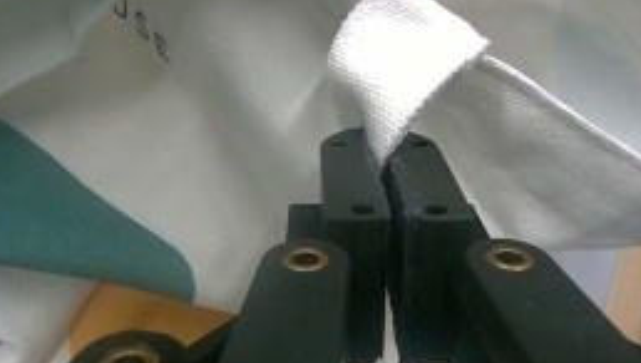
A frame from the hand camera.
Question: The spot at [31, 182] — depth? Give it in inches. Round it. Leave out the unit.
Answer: 6

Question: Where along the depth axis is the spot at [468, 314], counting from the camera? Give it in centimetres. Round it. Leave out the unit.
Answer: 8

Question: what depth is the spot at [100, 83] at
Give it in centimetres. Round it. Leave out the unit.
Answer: 16

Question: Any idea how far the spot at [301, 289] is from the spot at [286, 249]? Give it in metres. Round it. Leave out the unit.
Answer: 0.01

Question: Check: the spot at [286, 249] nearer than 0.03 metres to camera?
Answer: No.

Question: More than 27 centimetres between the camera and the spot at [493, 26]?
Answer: No.

